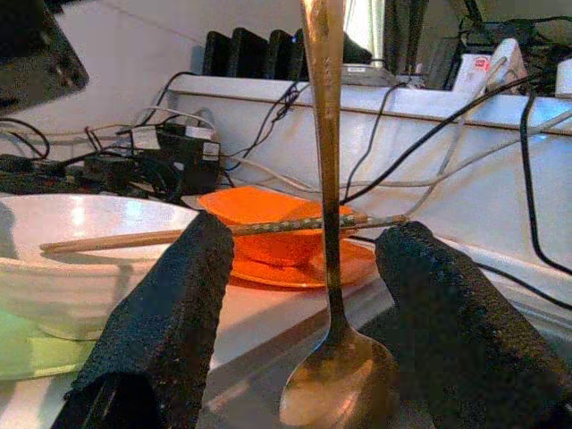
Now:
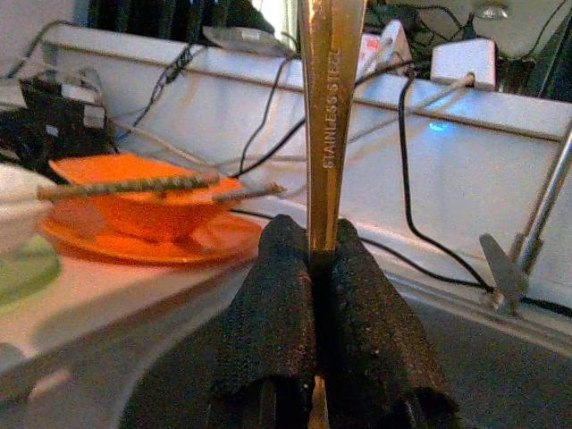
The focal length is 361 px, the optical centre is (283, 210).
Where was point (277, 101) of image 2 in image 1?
[382, 128]
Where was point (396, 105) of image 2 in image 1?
[517, 125]
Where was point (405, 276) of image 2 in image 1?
[530, 305]
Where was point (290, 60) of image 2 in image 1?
[394, 88]
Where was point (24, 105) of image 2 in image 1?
[158, 147]
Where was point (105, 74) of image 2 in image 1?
[218, 114]
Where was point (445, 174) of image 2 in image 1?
out of view
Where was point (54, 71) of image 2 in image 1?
[177, 115]
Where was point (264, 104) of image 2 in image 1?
[369, 131]
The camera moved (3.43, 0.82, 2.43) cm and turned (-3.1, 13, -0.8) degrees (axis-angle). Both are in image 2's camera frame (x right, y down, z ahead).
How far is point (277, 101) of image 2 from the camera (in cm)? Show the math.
In image 1: (382, 128)
Lens distortion: small
With the camera's turn undone = (382, 128) rotated by (3.1, -13, 0.8) degrees = (300, 111)
Disparity in x = 300 − 277 = 23 px
Pixels from centre = 300 − 283 = 17 px
Depth = (focal length × move right − pixels from centre × move ahead) ÷ disparity = (361 × 3.43 − 17 × 2.43) ÷ 23 = (1238.23 − 41.31) ÷ 23 = 1196.92 ÷ 23 = 52.0 cm
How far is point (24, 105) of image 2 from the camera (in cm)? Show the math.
In image 1: (158, 147)
Lens distortion: small
With the camera's turn undone = (158, 147) rotated by (3.1, -13, 0.8) degrees = (55, 115)
Disparity in x = 55 − 24 = 31 px
Pixels from centre = 55 − 283 = -228 px
Depth = (focal length × move right − pixels from centre × move ahead) ÷ disparity = (361 × 3.43 − (-228) × 2.43) ÷ 31 = (1238.23 − (-554.04)) ÷ 31 = 1792.27 ÷ 31 = 57.8 cm
